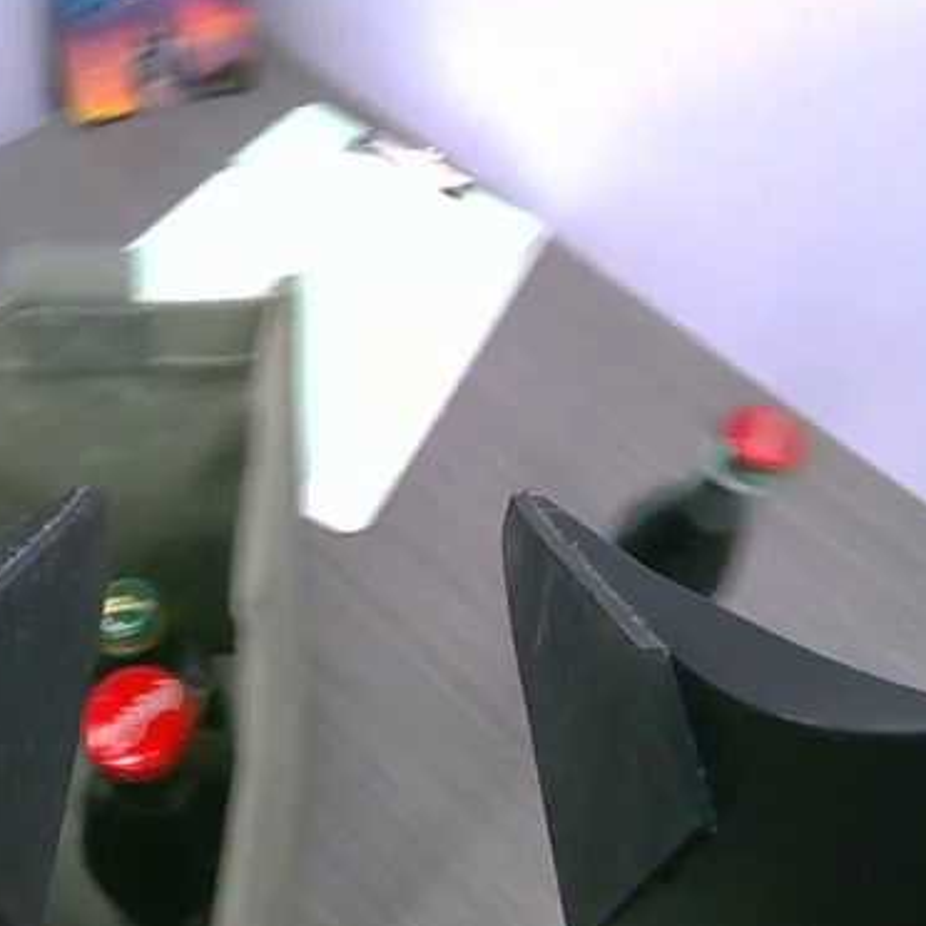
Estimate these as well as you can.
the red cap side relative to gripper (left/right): left
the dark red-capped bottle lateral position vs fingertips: 6 in to the right
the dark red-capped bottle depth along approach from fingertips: 5 in
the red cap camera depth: 9 in
